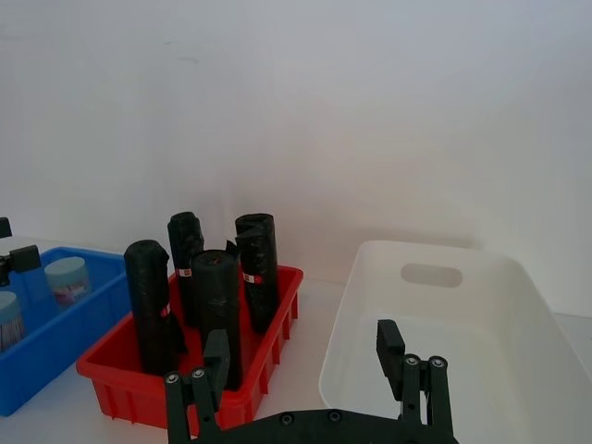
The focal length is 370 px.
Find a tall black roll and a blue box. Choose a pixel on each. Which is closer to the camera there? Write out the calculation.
Tall black roll: pixel (215, 267), depth ~ 33.6 cm
Blue box: pixel (60, 335), depth ~ 41.9 cm
Depths: 33.6 < 41.9
Closer to the camera: tall black roll
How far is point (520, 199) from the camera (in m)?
0.49
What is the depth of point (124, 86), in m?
0.59
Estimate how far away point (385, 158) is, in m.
0.52
